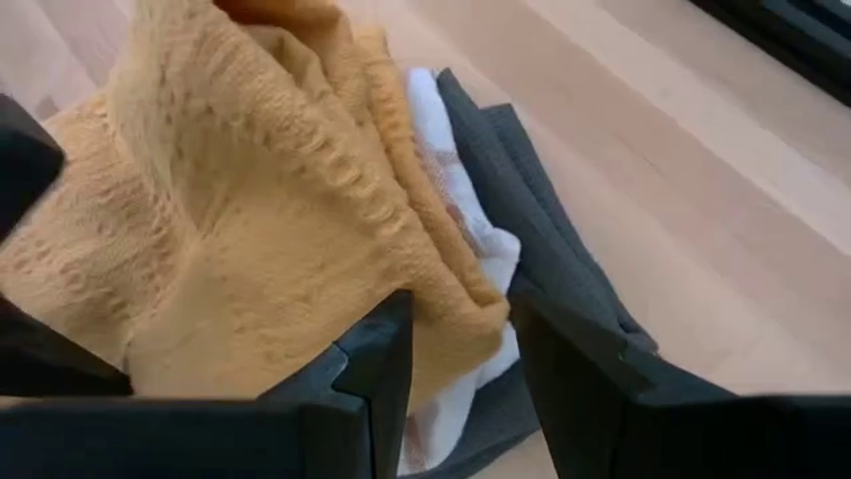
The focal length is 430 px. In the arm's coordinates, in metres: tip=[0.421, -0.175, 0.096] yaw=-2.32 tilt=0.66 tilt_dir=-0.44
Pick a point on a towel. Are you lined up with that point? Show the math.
Towel: at (435, 423)
Where the gripper would land if it went straight down: (470, 316)
Error right in the image ≈ -0.018 m
Error up in the image ≈ -0.032 m
Image right, in the arm's axes = (cos(yaw), sin(yaw)) = (cos(-2.32), sin(-2.32)) = (-0.681, -0.732)
Image up, in the arm's axes = (-sin(yaw), cos(yaw)) = (0.732, -0.681)
Move = error right × image right + error up × image up = -0.018 × (-0.681, -0.732) + (-0.032) × (0.732, -0.681) = (-0.011, 0.035) m
New position = tip + move = (0.421, -0.175) + (-0.011, 0.035) = (0.410, -0.140) m
Distance to move = √((-0.011)² + 0.035²) = 0.037 m
Lined up (within 0.02 m)? 0.037 ≥ 0.02, so no
